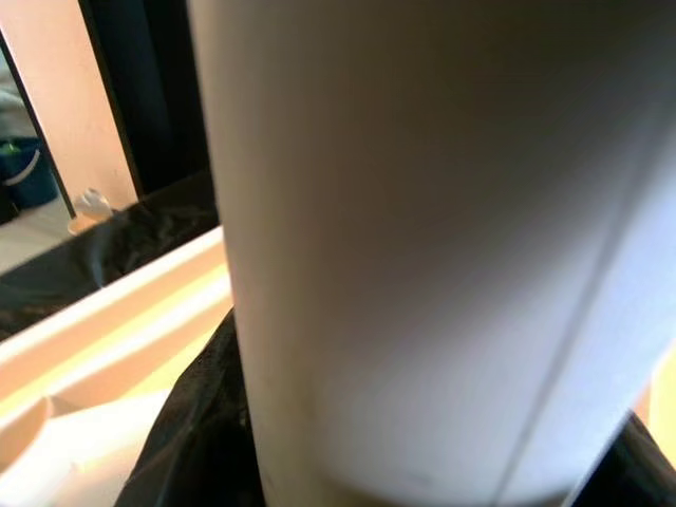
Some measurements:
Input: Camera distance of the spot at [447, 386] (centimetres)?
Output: 5.2
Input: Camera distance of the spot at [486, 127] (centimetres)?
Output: 4.0
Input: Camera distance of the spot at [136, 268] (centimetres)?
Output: 38.1
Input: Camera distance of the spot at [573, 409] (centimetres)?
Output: 5.5
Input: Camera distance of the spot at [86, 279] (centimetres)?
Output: 35.2
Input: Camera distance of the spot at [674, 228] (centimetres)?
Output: 4.5
